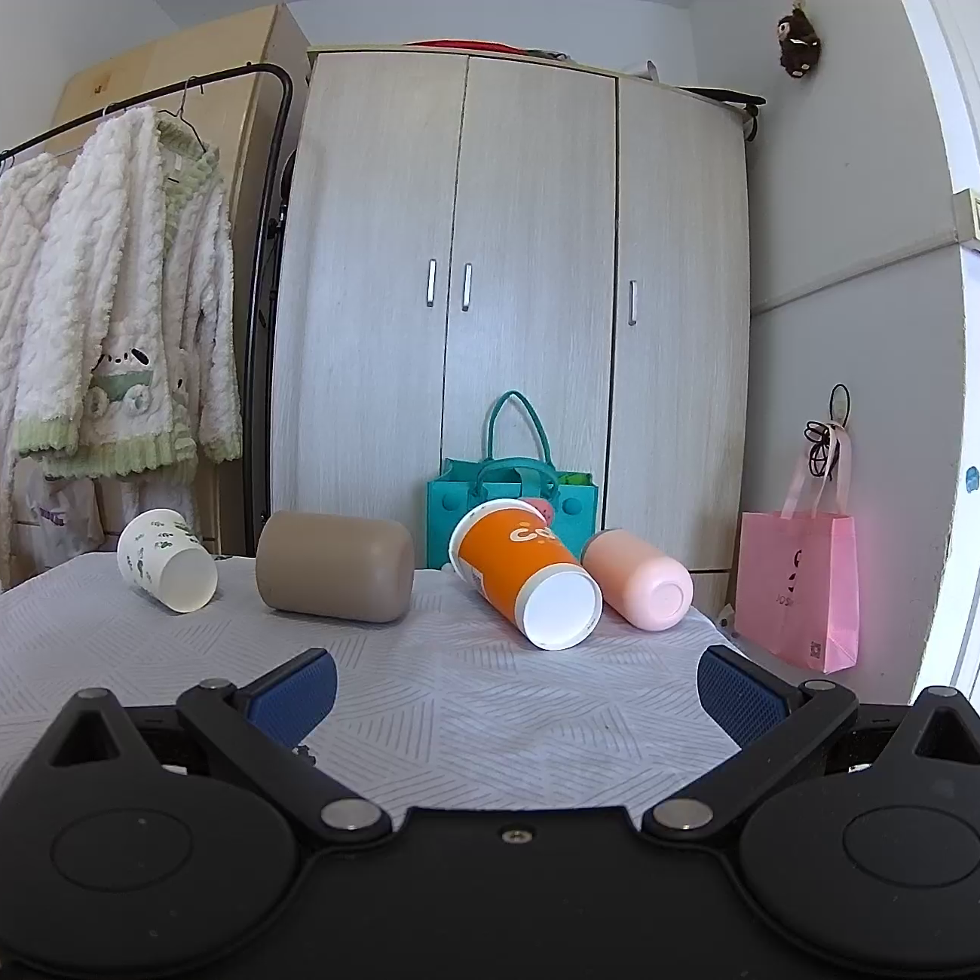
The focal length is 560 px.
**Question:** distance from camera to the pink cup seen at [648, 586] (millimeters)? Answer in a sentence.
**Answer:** The distance between the lens and the pink cup seen at [648, 586] is 402 millimeters.

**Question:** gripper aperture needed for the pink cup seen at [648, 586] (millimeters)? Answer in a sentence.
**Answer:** The span of the pink cup seen at [648, 586] from edge to edge is 56 millimeters.

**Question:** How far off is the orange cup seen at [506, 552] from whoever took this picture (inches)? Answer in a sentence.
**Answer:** Relative to the camera, the orange cup seen at [506, 552] sits at a depth of 16.0 inches.

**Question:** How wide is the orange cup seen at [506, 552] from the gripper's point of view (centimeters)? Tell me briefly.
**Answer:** The orange cup seen at [506, 552] is roughly 6.6 centimeters across.

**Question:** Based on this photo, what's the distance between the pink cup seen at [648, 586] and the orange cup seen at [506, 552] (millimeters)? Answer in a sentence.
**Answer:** The vector from the pink cup seen at [648, 586] to the orange cup seen at [506, 552] has a length of 107 millimeters.

